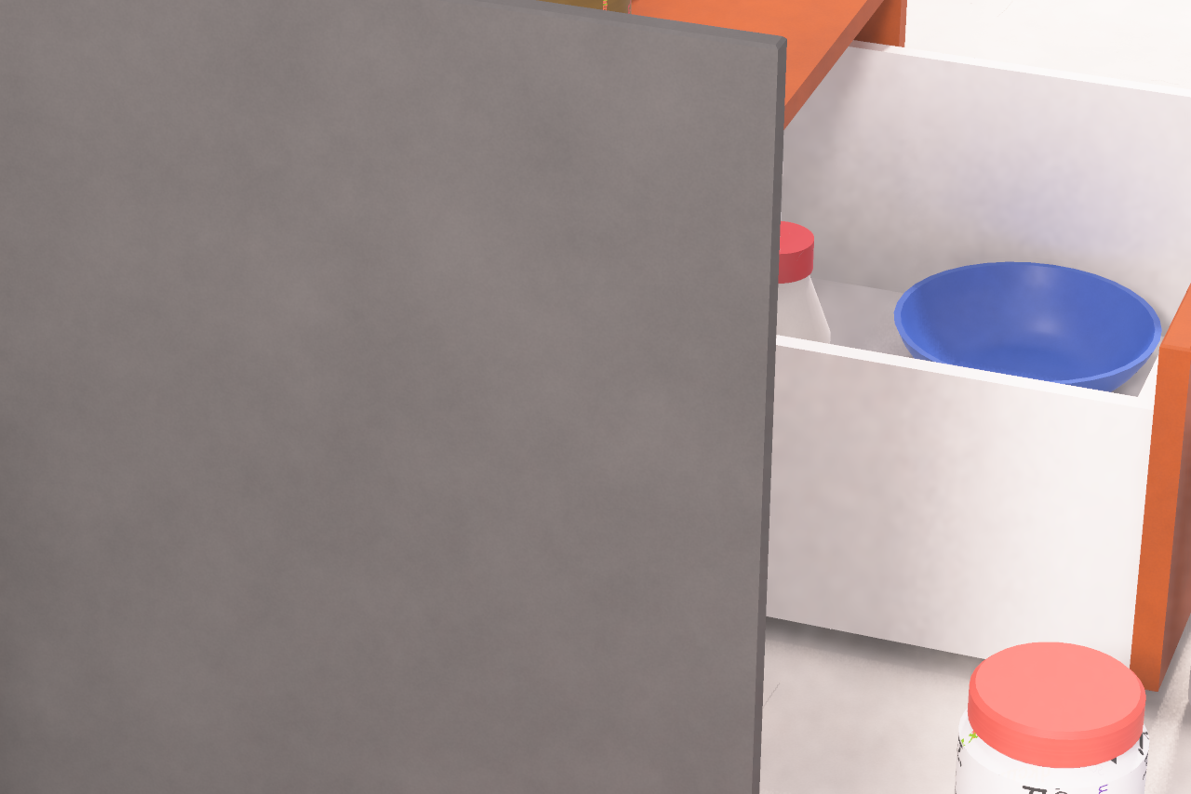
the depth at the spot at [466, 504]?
1.04 m.

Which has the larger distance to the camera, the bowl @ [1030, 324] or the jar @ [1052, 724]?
The bowl, by depth.

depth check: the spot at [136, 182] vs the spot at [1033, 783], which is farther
I'd go with the spot at [1033, 783].

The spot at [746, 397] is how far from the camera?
About 0.99 m from the camera.

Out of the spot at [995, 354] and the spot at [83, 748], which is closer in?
The spot at [83, 748], I think.

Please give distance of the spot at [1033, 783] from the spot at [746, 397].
About 0.31 m, straight-line.

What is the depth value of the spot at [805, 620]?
About 1.47 m from the camera.

